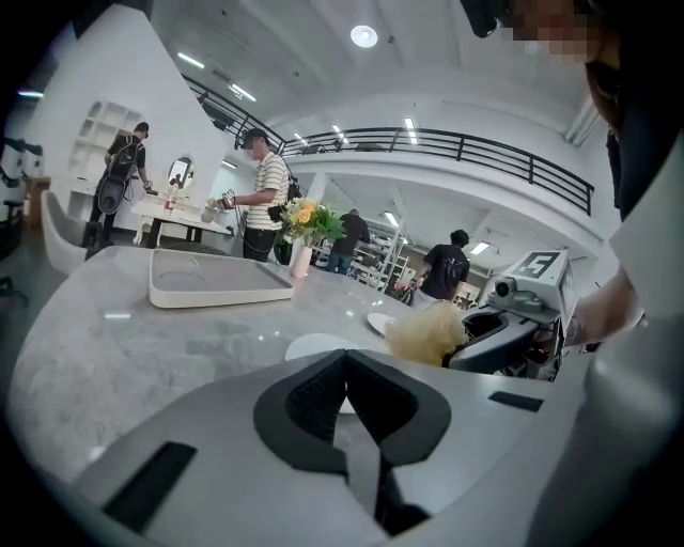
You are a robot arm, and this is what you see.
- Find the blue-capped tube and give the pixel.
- Not in the image.
